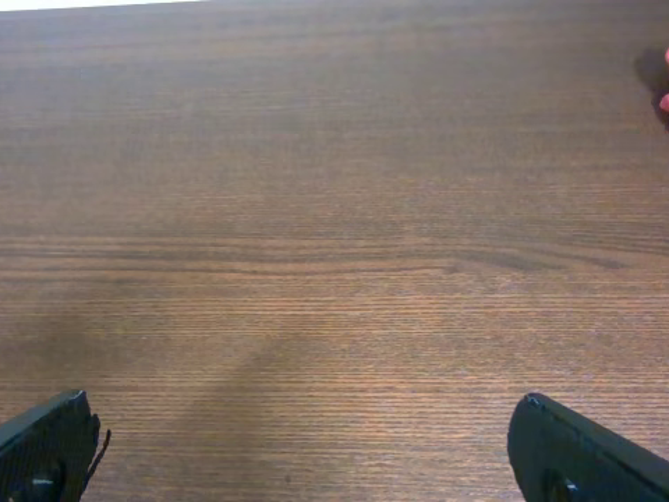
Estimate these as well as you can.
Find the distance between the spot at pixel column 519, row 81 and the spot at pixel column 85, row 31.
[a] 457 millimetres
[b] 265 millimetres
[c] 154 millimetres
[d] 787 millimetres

[a]

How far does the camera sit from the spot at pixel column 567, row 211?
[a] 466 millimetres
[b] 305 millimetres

[b]

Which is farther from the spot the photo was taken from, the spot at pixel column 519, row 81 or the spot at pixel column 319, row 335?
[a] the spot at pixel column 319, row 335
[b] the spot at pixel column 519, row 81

[b]

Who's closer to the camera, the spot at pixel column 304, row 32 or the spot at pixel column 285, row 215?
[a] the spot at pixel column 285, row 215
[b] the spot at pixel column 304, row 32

[a]

